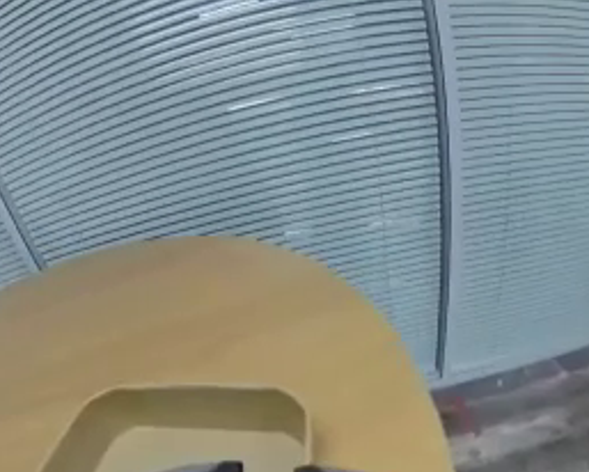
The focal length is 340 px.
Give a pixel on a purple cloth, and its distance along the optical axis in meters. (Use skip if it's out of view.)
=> skip
container visible?
=> yes
What depth does the camera see the spot at (x=514, y=388) at?
=> 1.097 meters
